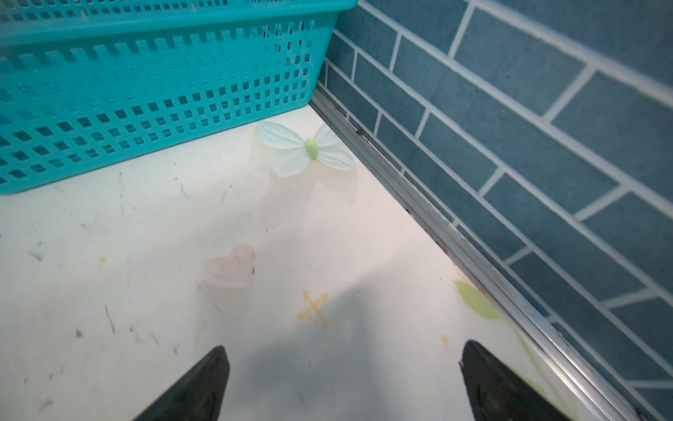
Checking pixel (333, 211) against pixel (134, 314), the one with less depth is pixel (134, 314).
Measured from the camera, pixel (326, 83) is 375 mm away.
Depth-wise, of pixel (502, 271) and pixel (588, 138), the nearer is pixel (588, 138).
The distance from the camera to pixel (382, 278) is 190 mm.
Going straight from pixel (333, 211) to pixel (134, 314) covers 156 mm.
